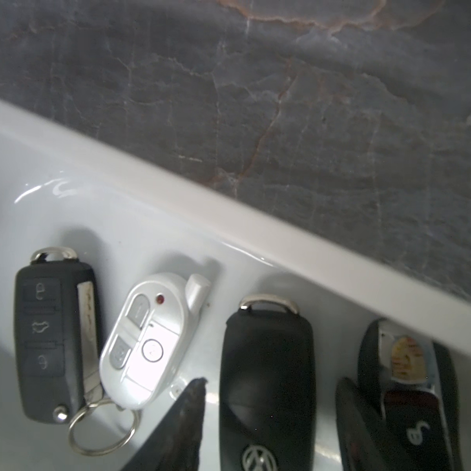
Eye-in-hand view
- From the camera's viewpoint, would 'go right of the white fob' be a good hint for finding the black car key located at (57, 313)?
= no
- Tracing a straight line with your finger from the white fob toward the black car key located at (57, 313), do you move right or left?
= left
